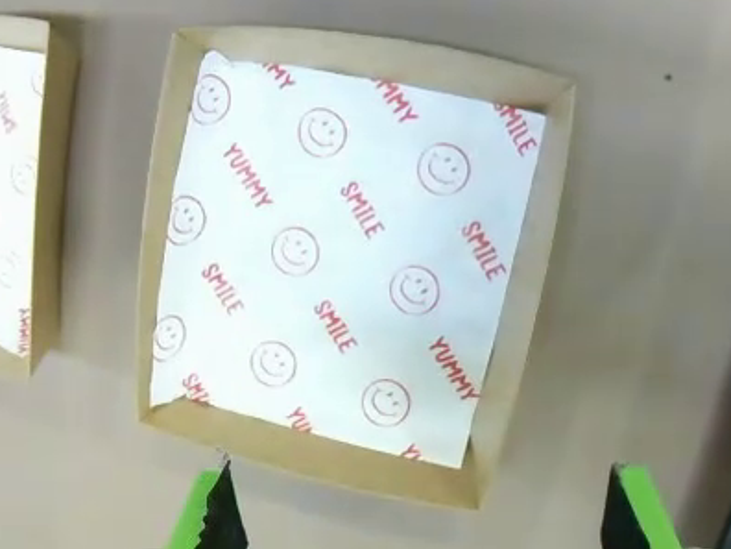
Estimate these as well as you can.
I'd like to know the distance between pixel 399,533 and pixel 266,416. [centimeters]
7.1 centimeters
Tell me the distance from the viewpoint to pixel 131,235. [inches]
10.2 inches
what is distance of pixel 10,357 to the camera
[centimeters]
26.3 centimeters
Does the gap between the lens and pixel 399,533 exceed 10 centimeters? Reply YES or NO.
YES
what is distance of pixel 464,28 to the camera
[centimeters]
21.6 centimeters
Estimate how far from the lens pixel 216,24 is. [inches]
9.3 inches
